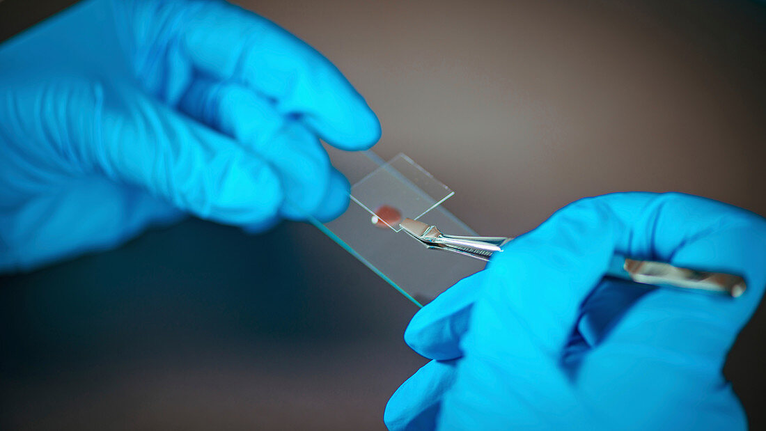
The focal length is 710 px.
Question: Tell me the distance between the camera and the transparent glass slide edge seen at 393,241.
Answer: 237 mm from the camera.

